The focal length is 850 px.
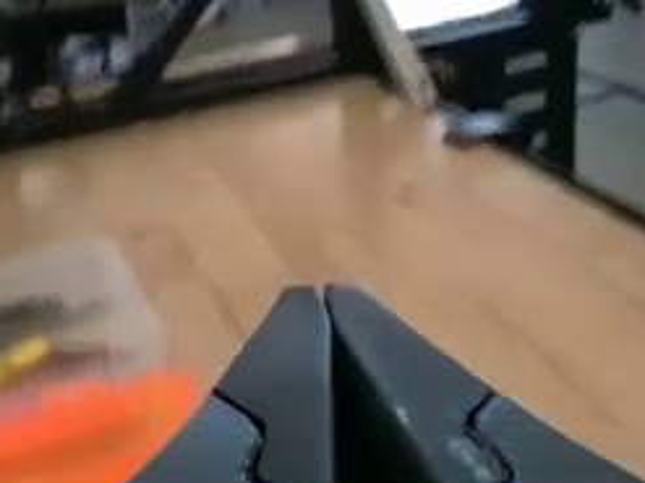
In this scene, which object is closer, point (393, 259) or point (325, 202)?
point (393, 259)

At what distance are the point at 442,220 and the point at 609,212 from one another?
3.77 inches

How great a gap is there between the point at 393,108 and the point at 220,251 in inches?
10.39

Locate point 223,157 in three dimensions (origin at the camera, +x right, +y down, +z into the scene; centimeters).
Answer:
(-7.9, -6.6, 65.9)

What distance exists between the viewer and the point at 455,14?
34.30 inches

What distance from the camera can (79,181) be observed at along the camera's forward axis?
0.649m

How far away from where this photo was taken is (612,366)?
39.1cm

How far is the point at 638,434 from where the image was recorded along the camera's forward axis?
354mm

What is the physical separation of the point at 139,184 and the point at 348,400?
1.856ft

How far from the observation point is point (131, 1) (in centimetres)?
101.0

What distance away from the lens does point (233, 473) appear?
0.062 meters

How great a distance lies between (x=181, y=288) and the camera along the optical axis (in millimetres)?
487

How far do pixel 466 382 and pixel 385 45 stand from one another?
27.33 inches

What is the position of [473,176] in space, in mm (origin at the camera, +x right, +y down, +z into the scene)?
(100, -45, 580)

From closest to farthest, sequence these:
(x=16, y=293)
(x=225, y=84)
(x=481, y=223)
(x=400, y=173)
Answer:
1. (x=16, y=293)
2. (x=481, y=223)
3. (x=400, y=173)
4. (x=225, y=84)

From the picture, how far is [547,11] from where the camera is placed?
862 millimetres

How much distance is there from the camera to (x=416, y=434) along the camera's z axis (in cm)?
7.0

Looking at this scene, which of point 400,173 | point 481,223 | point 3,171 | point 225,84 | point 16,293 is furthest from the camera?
point 225,84

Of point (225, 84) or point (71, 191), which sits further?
point (225, 84)

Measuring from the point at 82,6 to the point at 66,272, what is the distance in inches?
23.91

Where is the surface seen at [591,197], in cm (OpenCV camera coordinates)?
(16.4, -2.8, 53.8)

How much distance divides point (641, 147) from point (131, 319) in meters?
2.357

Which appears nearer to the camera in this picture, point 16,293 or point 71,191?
point 16,293
